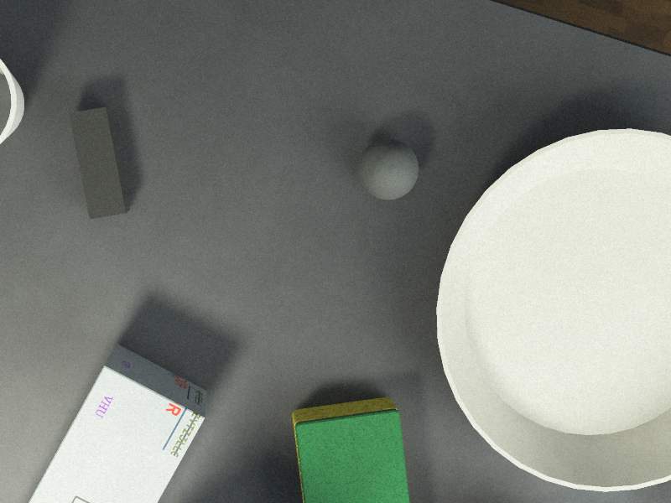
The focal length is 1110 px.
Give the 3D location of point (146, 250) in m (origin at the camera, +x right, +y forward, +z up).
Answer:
(-0.125, 0.735, 0.001)

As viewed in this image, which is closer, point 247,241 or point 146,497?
point 146,497

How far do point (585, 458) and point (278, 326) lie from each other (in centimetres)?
22.8

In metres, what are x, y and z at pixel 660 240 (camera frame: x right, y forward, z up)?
(0.224, 0.763, 0.008)

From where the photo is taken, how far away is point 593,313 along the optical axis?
765mm

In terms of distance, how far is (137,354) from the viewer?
2.433ft

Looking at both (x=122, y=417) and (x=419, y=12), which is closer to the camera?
(x=122, y=417)

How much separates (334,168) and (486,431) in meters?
0.20

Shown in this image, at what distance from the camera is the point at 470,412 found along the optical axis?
72.3 cm

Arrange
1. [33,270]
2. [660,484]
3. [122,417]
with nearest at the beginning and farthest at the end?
1. [122,417]
2. [33,270]
3. [660,484]

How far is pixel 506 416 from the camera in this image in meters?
0.76

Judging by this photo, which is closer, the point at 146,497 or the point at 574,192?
the point at 146,497

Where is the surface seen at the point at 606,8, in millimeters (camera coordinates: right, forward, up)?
(378, 1545, 338)

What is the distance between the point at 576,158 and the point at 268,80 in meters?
0.21

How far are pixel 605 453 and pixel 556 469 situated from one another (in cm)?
4.5

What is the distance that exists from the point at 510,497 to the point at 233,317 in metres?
0.23

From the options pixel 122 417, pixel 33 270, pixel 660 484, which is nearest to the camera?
pixel 122 417

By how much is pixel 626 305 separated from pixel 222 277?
0.915 ft

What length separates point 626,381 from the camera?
77.2 centimetres

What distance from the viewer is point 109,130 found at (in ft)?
2.28

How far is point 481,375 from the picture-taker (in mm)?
760

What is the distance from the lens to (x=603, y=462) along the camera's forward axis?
0.75 meters

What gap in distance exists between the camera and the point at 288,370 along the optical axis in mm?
753
